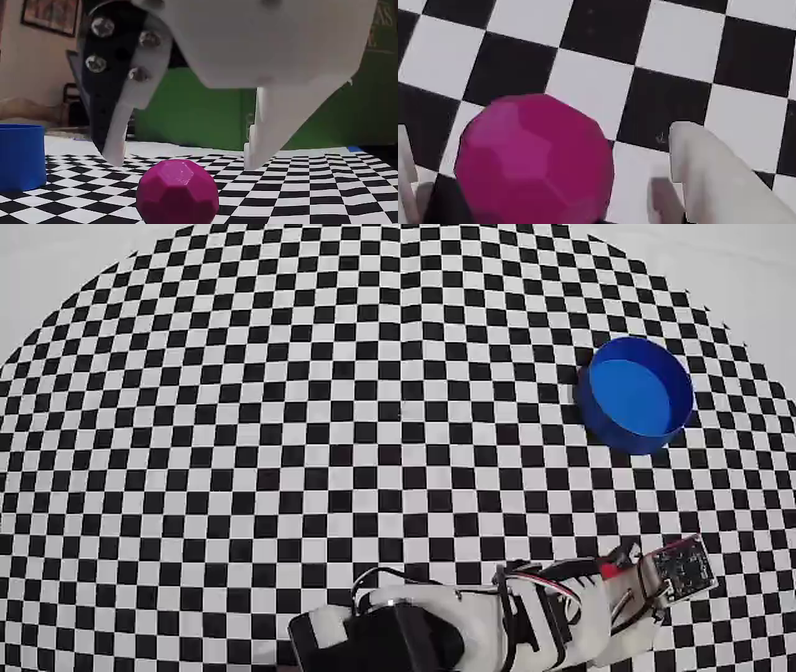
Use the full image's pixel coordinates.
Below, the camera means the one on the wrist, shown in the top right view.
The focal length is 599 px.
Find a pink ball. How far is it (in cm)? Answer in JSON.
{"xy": [535, 174], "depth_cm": 10.7}
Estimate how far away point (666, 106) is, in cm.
14.8
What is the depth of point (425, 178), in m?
0.138
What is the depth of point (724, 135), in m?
0.144
